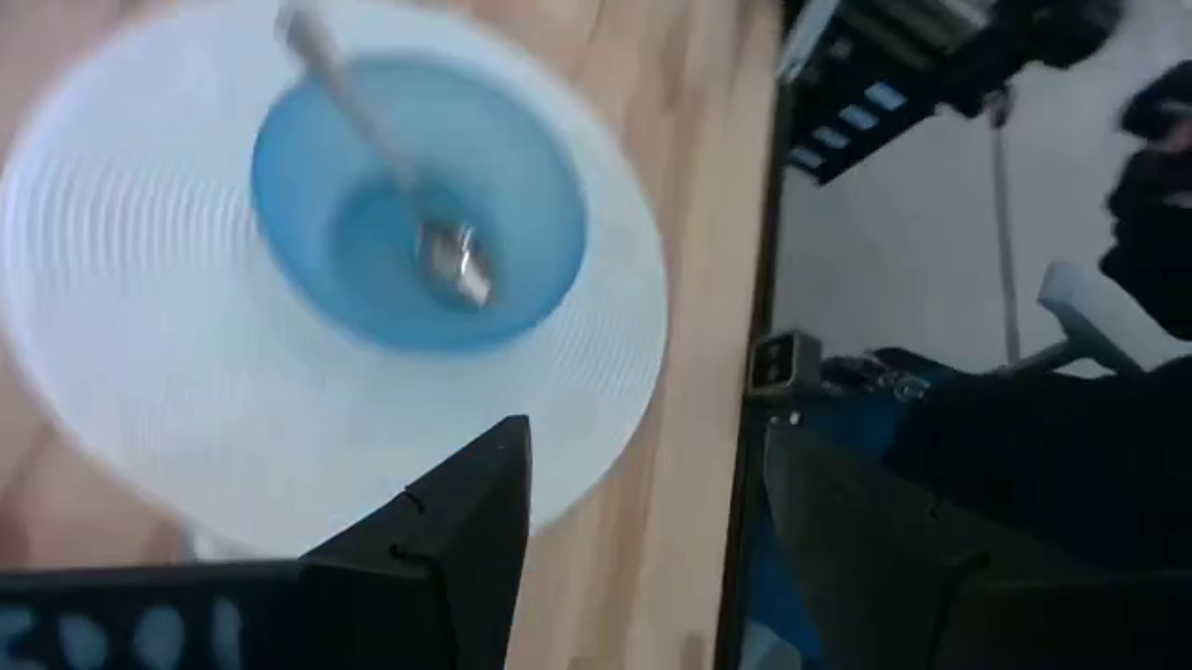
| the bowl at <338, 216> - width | 170 millimeters |
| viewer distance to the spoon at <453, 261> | 382 millimeters |
